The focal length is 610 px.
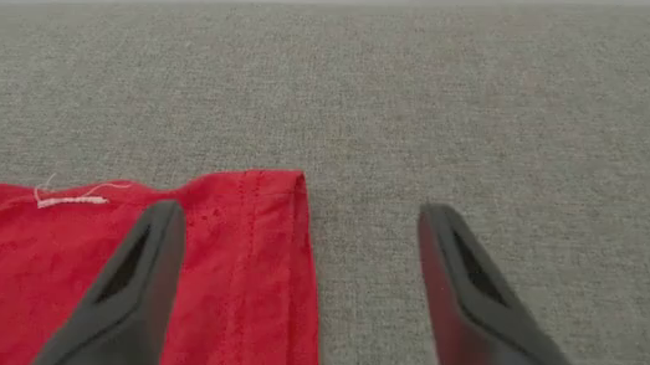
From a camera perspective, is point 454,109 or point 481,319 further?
point 454,109

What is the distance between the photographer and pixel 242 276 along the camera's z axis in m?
0.185

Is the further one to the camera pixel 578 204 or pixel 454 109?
pixel 454 109

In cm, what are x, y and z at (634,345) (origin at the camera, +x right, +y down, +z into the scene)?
(8.9, 4.7, 18.4)

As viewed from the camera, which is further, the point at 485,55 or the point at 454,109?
the point at 485,55

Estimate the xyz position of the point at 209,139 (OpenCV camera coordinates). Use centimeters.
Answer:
(-4.6, -1.7, 24.0)

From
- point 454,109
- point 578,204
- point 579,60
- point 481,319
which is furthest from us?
point 579,60

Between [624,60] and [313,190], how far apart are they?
0.179 m

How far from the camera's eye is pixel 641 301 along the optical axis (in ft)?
0.640

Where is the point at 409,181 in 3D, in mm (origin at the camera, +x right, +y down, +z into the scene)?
(30, 0, 227)

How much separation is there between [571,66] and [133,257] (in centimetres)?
25.6

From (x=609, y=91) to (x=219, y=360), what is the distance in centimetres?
20.8

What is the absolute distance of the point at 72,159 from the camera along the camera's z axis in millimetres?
229

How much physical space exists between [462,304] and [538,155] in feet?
0.557

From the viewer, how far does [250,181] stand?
0.695 ft

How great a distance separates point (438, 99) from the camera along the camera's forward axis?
0.873 feet

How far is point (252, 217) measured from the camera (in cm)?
20.0

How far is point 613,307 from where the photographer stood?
0.630ft

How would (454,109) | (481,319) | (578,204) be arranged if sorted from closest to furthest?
(481,319) → (578,204) → (454,109)

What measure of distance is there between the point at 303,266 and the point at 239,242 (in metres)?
0.021

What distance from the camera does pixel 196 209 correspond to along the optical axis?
0.666 ft

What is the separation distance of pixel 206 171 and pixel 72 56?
0.384 feet

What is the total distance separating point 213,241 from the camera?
19.4cm
